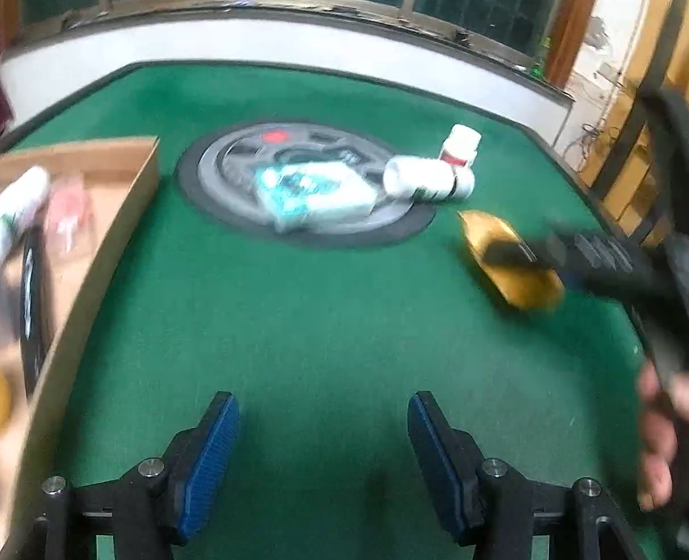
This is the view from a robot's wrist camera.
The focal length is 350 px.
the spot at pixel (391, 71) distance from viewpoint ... 1.152 m.
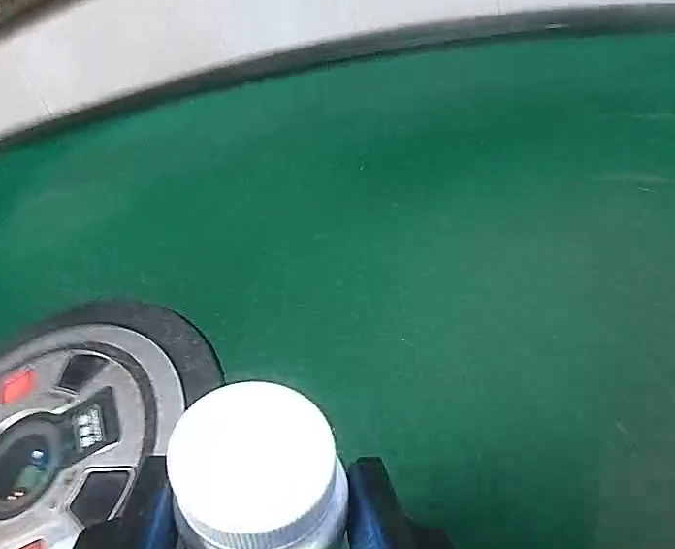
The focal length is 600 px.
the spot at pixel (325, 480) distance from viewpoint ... 0.087 m.
